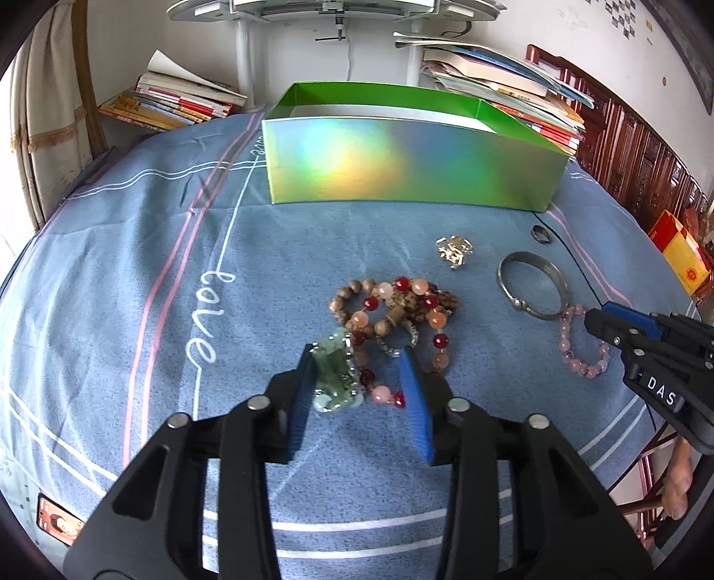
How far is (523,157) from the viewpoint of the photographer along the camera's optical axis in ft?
0.604

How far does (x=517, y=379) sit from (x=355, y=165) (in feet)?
0.577

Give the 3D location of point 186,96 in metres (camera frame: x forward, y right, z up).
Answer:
(0.330, -0.300, 0.329)

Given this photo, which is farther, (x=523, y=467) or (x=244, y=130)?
(x=244, y=130)

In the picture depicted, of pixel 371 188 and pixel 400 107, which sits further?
pixel 400 107

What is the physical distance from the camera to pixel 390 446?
0.101 meters

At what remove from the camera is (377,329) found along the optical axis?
13.5 centimetres

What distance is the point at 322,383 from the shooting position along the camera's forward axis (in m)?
0.109

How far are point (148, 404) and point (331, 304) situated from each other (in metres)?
0.115

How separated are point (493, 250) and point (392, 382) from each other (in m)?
0.131

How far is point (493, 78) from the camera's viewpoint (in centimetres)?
28.9

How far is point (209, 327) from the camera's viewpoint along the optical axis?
13.3 cm

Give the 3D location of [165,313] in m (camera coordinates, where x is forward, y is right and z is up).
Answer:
(0.135, -0.114, -0.019)

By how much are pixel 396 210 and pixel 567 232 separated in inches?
7.13

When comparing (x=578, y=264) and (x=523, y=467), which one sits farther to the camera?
(x=578, y=264)

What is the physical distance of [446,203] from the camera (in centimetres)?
22.3

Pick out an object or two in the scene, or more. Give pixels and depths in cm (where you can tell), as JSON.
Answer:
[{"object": "blue striped bedspread", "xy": [134, 250], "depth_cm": 16.7}, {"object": "pale green jade bracelet", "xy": [335, 379]}, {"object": "open iridescent green box", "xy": [402, 165], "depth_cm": 19.2}]

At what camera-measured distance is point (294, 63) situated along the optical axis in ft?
1.437
